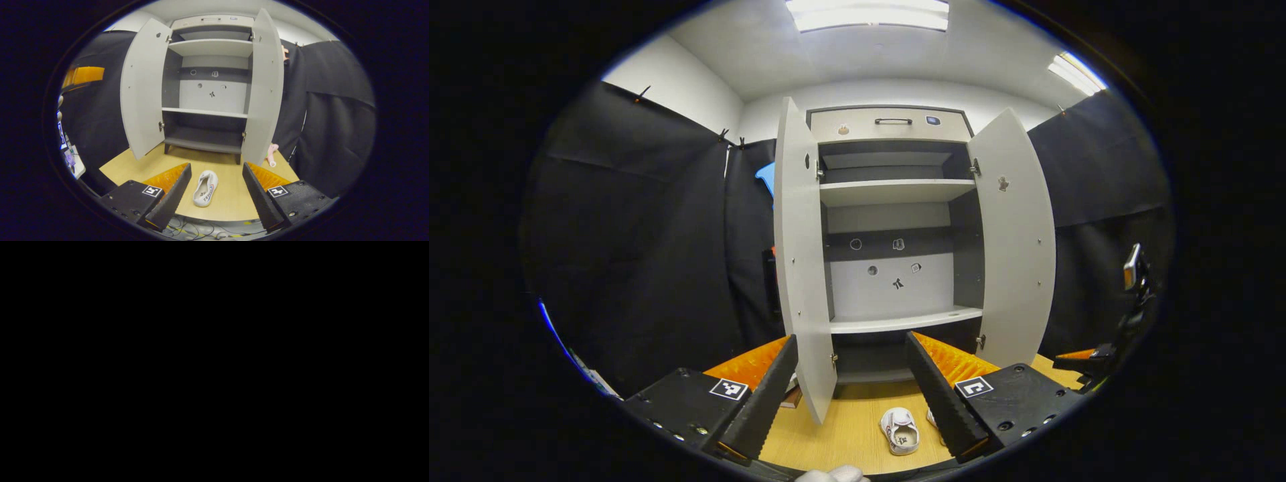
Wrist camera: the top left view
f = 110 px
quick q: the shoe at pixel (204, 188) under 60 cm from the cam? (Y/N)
Y

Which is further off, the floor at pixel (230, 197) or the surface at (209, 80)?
the surface at (209, 80)

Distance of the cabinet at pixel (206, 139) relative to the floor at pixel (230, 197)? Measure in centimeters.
40.1 cm

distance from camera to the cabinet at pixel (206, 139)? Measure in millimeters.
640 mm

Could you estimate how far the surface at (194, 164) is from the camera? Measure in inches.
22.3 in

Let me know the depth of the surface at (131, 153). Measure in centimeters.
54.5 cm

